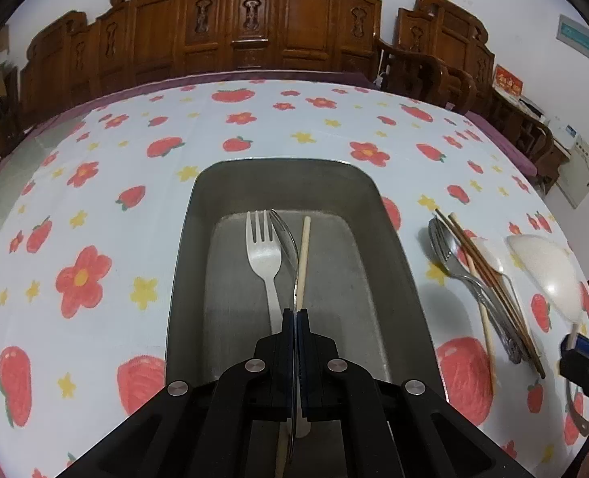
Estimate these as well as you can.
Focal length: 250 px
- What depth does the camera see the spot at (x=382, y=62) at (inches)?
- 33.9 in.
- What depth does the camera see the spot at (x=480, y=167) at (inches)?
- 13.4 in.
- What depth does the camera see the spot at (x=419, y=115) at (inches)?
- 17.4 in.
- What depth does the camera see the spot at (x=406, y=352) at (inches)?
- 4.9 in.
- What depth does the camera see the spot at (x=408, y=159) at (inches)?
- 11.8 in.
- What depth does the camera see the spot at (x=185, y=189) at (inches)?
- 8.9 in.
